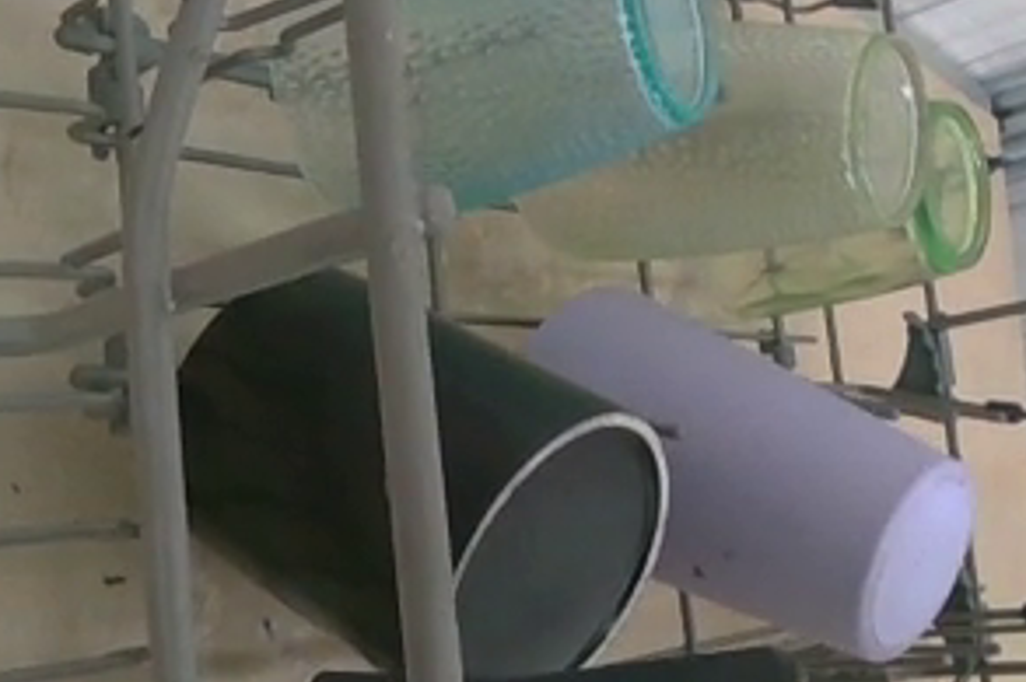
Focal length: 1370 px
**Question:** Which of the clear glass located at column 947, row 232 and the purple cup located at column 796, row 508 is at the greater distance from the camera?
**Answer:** The clear glass

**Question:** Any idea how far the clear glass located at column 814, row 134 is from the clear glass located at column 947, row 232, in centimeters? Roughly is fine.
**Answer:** 12 centimeters

